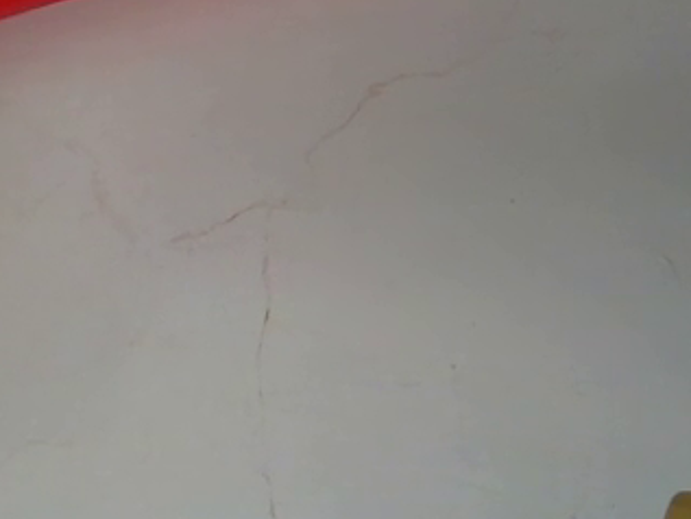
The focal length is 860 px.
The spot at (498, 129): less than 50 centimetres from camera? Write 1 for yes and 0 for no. 1
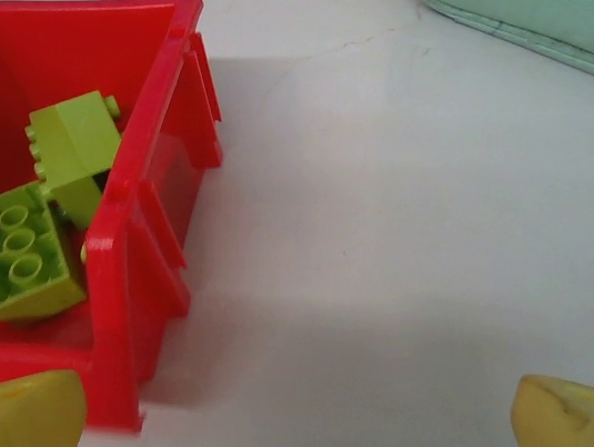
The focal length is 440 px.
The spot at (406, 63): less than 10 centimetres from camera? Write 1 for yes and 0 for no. 0
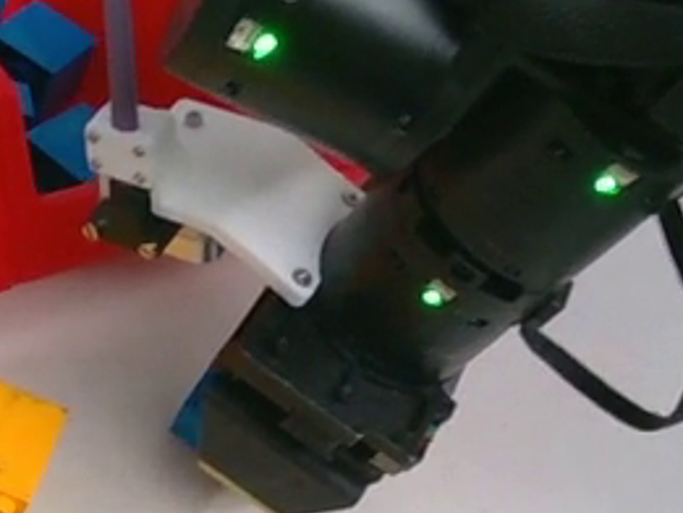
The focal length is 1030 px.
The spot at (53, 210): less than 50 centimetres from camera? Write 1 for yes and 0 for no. 1
